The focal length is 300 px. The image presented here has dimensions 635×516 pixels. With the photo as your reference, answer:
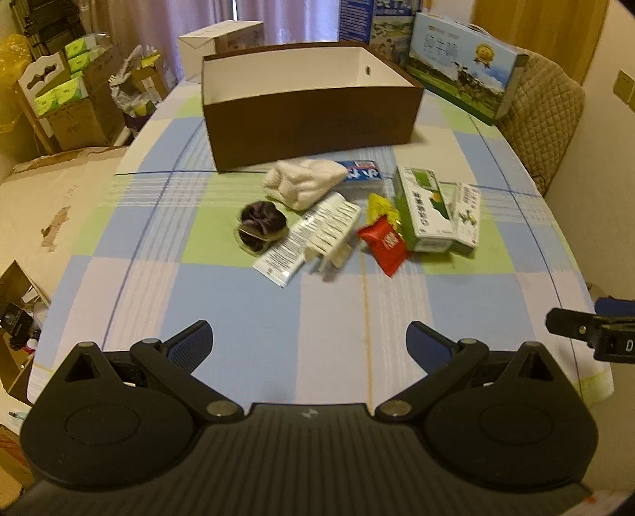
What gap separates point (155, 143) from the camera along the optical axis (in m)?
0.479

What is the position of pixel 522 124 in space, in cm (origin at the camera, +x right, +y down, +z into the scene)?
(66.6, -39.8, 68.9)

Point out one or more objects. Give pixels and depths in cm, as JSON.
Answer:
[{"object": "brown box", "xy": [314, 119], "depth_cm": 39.9}]

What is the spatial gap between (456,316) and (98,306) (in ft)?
1.397

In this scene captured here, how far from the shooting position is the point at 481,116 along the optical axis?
1.852 ft

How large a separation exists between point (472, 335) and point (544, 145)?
0.881 metres

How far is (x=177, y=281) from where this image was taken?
1.047ft

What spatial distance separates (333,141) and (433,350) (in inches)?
15.81

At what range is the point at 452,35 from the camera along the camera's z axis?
490mm

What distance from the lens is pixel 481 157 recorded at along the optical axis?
0.486 meters

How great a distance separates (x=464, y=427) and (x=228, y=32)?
749 millimetres

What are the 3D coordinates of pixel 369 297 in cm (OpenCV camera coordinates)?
(6.5, 5.0, 31.6)

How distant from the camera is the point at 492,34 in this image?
53.1 centimetres

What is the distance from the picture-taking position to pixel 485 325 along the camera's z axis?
0.965 feet

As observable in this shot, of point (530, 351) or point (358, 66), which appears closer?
point (530, 351)

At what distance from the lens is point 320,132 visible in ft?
1.389

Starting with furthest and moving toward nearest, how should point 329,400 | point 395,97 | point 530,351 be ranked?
point 395,97 → point 329,400 → point 530,351

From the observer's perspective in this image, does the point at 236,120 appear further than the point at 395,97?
No
